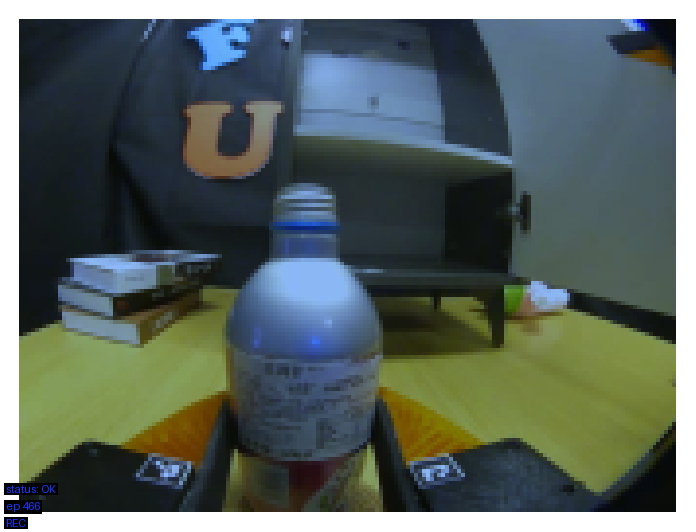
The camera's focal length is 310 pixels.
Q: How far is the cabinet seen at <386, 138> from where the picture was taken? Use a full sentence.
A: The estimated depth of the cabinet seen at <386, 138> from the camera is 34.1 cm.
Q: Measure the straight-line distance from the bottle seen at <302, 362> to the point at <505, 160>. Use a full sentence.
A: The estimated distance from the point at <505, 160> to the bottle seen at <302, 362> is 43.7 cm.
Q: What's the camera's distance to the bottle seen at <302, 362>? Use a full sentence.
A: The bottle seen at <302, 362> lies at roughly 8.9 cm from the camera.
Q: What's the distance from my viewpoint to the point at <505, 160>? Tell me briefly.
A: The depth of the point at <505, 160> is 37.7 cm.
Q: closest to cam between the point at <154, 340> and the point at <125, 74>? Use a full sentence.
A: Weighing the point at <154, 340> against the point at <125, 74> for camera distance, the nearer is the point at <154, 340>.
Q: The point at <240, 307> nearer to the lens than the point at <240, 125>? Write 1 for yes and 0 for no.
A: 1
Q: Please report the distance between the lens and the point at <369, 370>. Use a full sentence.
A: The estimated depth of the point at <369, 370> from the camera is 10.1 cm.
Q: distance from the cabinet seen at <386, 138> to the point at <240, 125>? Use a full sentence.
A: Measured point to point, the cabinet seen at <386, 138> and the point at <240, 125> are 59.6 cm apart.
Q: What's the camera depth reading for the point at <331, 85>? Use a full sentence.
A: The point at <331, 85> lies at roughly 57.5 cm from the camera.
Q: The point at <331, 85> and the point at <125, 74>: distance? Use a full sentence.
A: A string stretched from the point at <331, 85> to the point at <125, 74> would measure 73.3 cm.
